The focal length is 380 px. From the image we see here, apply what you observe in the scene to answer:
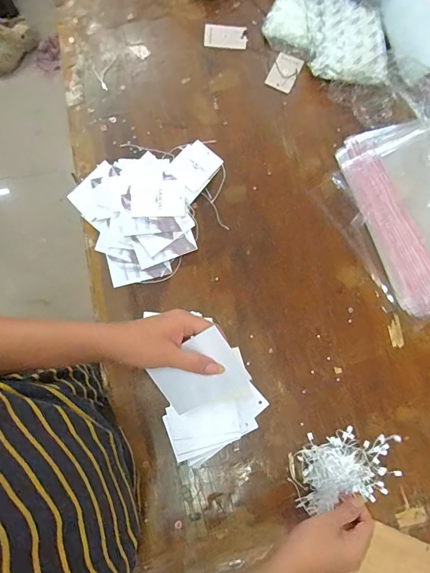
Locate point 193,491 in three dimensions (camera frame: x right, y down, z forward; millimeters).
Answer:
(-32, 309, 547)

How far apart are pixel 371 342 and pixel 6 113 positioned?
162.1 centimetres

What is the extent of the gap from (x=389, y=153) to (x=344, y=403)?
441mm

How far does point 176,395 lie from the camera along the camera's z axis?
0.422 m

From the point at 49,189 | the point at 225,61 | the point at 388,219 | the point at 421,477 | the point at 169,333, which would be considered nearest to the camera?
the point at 169,333

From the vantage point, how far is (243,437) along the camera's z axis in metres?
0.569

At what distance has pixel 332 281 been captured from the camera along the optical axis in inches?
25.36

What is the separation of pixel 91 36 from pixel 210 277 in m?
0.521

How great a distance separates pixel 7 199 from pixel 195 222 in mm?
1211

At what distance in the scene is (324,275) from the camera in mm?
647

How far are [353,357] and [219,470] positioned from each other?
280 mm

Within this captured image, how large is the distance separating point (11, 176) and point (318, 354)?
1436 millimetres

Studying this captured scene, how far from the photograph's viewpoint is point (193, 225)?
0.644 meters

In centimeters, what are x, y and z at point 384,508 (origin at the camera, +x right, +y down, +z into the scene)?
(25.5, 33.4, 55.0)

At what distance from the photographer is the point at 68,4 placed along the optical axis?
75.6cm

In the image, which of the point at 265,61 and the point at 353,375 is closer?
the point at 353,375

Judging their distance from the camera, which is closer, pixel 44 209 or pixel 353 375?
pixel 353 375

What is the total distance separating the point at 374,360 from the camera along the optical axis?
615mm

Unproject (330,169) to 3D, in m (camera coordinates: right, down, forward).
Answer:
(0.207, -0.208, 0.700)

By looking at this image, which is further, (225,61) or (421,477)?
(225,61)

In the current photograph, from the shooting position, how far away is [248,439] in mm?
569

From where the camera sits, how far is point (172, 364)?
15.34 inches

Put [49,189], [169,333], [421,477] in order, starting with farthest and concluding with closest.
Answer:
[49,189], [421,477], [169,333]
